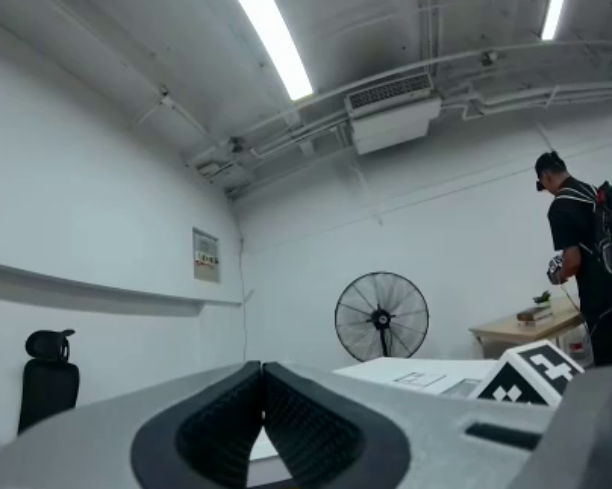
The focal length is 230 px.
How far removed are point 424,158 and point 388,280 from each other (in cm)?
172.1

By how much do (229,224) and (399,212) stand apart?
2159 mm

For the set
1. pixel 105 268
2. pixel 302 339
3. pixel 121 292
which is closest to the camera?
pixel 105 268

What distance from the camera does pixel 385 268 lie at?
2516 mm

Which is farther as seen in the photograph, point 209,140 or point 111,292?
point 209,140

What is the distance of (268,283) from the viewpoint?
2819mm

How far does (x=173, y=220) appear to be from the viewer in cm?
195.5

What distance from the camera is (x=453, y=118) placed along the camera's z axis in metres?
2.726

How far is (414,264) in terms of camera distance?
8.023 ft

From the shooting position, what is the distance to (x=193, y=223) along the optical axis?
2.243 m

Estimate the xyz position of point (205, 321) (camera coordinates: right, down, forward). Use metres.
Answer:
(-1.026, 0.810, 2.129)

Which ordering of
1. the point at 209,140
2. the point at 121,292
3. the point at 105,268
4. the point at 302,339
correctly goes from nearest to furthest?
the point at 105,268, the point at 121,292, the point at 209,140, the point at 302,339

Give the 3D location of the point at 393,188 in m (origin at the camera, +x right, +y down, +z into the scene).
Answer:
(1.062, -0.675, 2.729)

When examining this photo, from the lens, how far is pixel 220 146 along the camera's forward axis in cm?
219.7

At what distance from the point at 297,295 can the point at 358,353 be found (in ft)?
3.231

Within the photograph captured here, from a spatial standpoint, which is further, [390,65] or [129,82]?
[390,65]

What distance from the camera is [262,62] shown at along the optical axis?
165.6cm

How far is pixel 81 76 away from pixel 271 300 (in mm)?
3032

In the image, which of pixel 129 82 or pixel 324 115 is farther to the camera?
pixel 324 115

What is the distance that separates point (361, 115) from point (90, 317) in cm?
296.9

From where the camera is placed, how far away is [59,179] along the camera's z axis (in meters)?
0.920

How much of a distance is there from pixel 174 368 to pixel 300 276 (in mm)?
1698

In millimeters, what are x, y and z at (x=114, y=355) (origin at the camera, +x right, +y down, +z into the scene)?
(-1296, 776, 1130)
